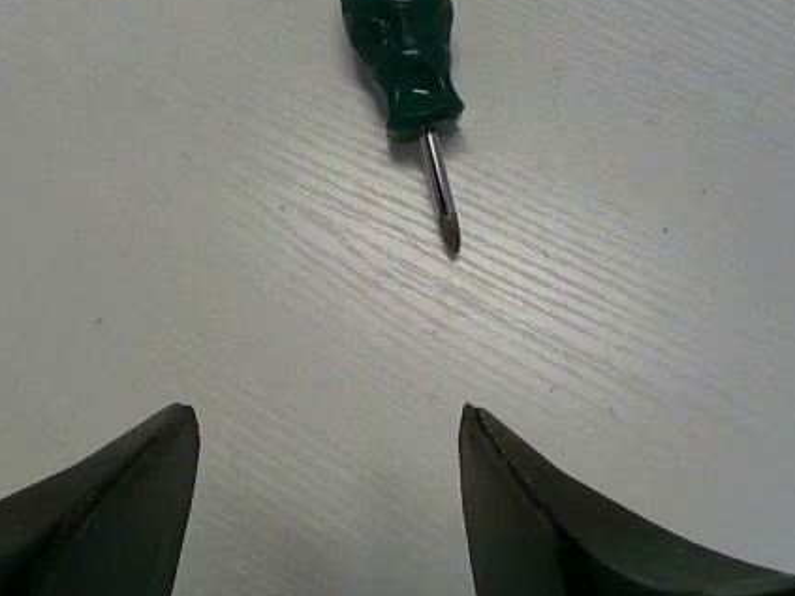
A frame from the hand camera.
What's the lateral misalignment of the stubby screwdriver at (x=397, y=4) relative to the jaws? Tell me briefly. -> Measured left/right from the fingertips, the stubby screwdriver at (x=397, y=4) sits 1.7 centimeters right.
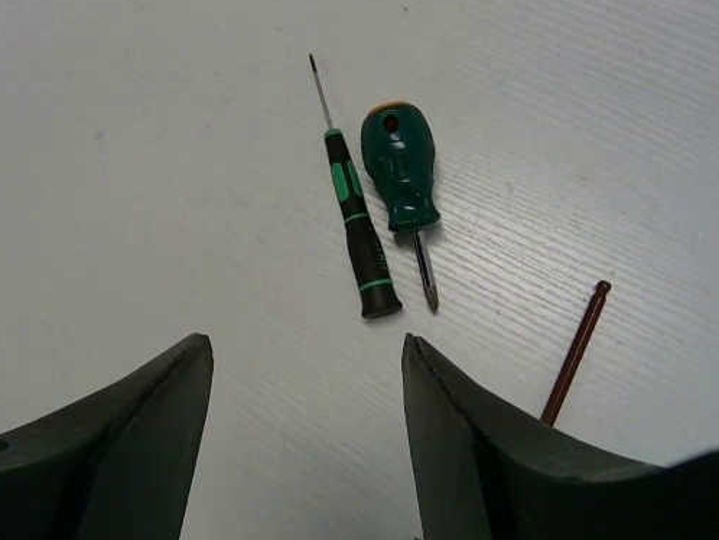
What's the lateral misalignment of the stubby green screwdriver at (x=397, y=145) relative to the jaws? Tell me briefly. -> Measured left/right from the fingertips, the stubby green screwdriver at (x=397, y=145) sits 3.6 centimeters right.
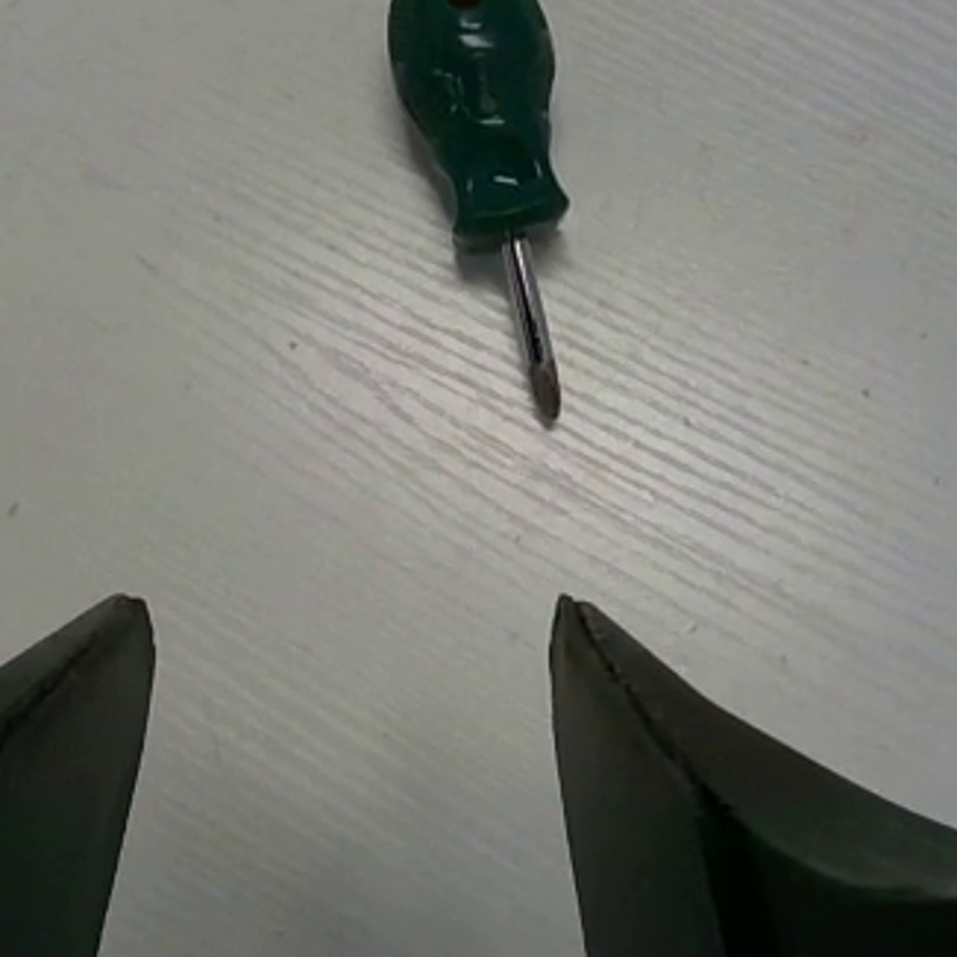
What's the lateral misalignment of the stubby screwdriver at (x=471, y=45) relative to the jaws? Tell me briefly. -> Measured left/right from the fingertips, the stubby screwdriver at (x=471, y=45) sits 2.0 centimeters right.
